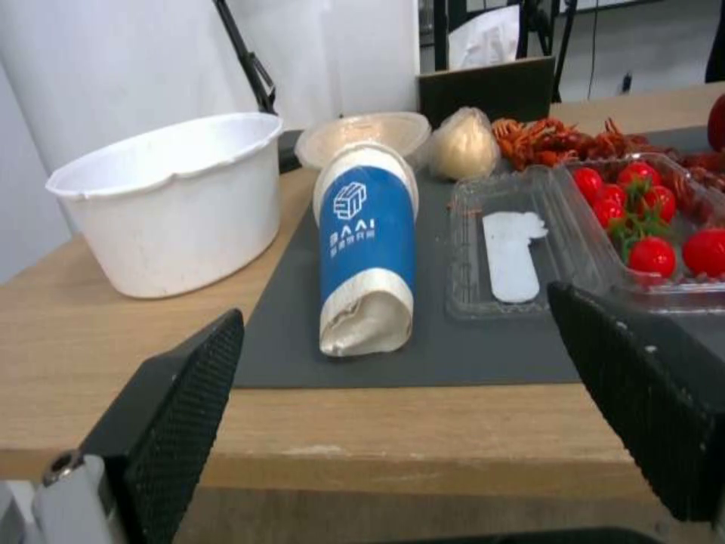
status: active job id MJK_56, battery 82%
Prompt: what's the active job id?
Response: MJK_56

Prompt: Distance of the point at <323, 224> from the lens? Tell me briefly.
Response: Somewhere near 29 centimeters.

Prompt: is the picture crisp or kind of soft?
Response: a bit soft and blurry

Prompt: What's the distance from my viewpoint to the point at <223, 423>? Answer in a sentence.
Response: It's 23 centimeters away.

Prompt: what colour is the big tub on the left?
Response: the big tub is white.

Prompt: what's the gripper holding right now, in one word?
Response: nothing

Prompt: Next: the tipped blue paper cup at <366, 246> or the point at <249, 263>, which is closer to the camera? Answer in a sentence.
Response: I'd say the tipped blue paper cup at <366, 246>.

